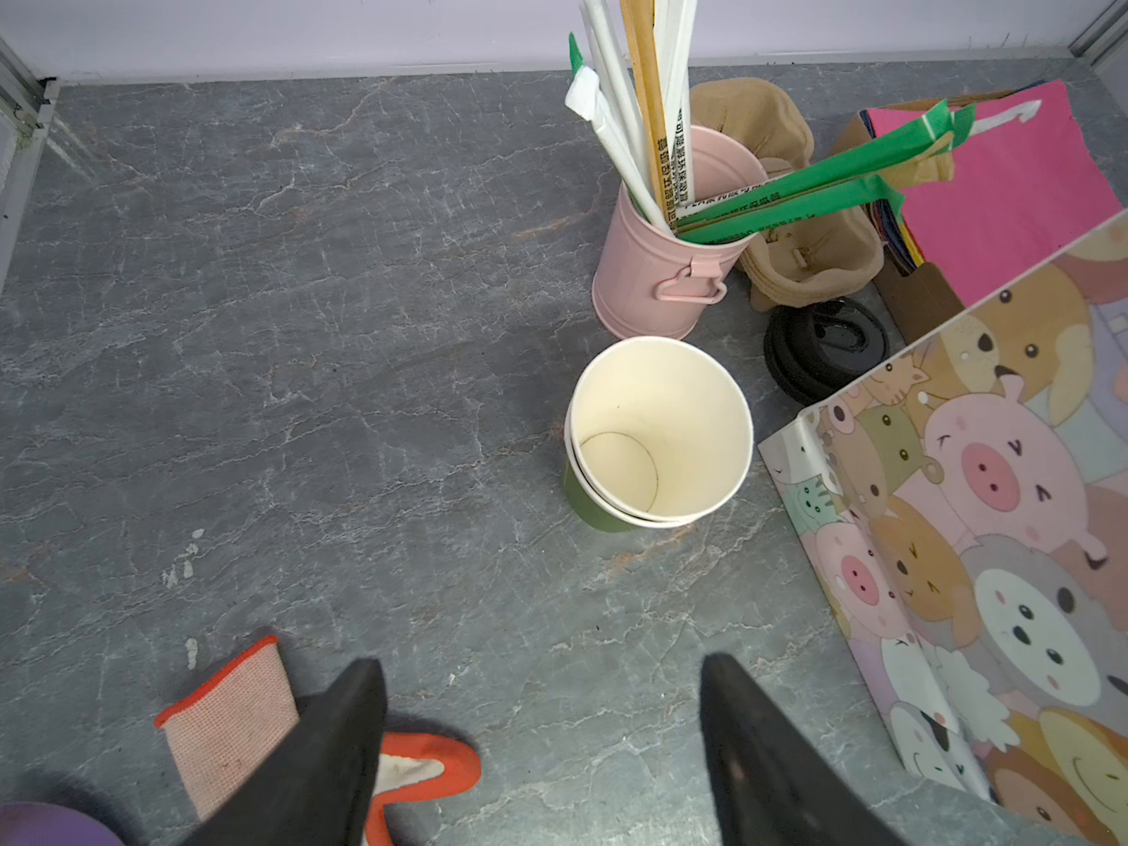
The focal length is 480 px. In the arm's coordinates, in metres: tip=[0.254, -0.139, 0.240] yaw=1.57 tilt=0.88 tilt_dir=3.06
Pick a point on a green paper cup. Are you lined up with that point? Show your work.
Green paper cup: at (655, 431)
Going straight down, the gripper lands at: (499, 650)
Error right in the picture ≈ 0.098 m
Error up in the picture ≈ 0.122 m
Picture right, in the arm's axes = (cos(yaw), sin(yaw)) = (cos(1.57), sin(1.57)) = (0.001, 1.000)
Picture up, in the arm's axes = (-sin(yaw), cos(yaw)) = (-1.000, 0.001)
Move = error right * picture right + error up * picture up = 0.098 * (0.001, 1.000) + 0.122 * (-1.000, 0.001) = (-0.122, 0.098) m
Target = tip + move = (0.254, -0.139) + (-0.122, 0.098) = (0.132, -0.041) m
Length of the move = sqrt((-0.122)^2 + 0.098^2) = 0.156 m
Lined up (within 0.02 m)? 0.156 >= 0.02, so no
